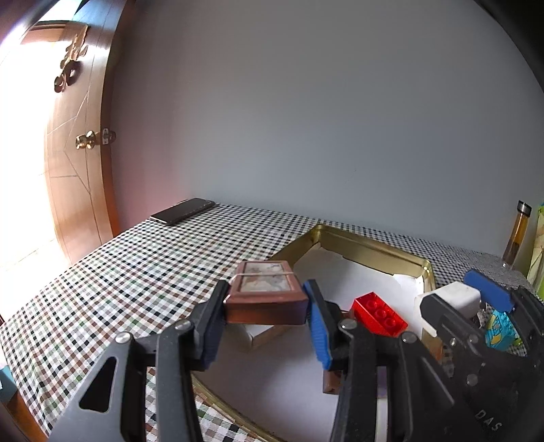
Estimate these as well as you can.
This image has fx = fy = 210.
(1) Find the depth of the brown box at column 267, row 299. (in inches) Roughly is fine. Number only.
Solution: 4
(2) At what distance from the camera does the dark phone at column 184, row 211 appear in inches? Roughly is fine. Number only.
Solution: 17
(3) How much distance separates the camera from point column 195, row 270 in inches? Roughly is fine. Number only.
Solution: 11
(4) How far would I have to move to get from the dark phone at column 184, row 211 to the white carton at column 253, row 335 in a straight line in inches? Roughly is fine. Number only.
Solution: 14
